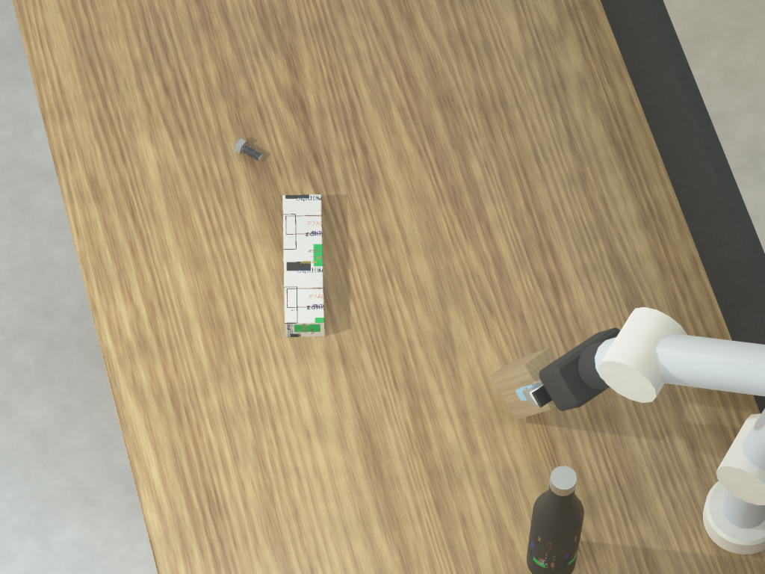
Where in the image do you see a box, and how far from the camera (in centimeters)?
[303, 266], 336.0 centimeters

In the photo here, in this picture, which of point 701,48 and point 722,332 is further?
point 701,48

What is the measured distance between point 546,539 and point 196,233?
66.0 cm

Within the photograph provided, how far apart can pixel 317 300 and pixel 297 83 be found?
35.8cm

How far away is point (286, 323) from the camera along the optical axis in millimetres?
3320

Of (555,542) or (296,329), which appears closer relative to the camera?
(555,542)

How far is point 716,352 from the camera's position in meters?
2.89

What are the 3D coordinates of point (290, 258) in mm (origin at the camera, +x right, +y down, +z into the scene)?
(-118, -37, 3366)

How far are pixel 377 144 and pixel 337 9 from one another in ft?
0.74

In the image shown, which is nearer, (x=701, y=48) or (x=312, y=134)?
(x=312, y=134)

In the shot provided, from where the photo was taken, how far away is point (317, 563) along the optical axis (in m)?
3.20

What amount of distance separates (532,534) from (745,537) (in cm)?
26.9

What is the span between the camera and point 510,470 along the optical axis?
3.26m

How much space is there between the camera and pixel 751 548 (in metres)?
3.19

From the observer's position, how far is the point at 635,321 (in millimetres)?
2945

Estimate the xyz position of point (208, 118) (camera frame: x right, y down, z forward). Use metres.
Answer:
(-0.232, -0.224, 3.514)

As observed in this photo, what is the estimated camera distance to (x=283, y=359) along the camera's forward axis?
333.6cm

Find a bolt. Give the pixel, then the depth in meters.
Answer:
[248,150], 3.474 meters

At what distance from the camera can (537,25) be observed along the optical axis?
3.59 meters
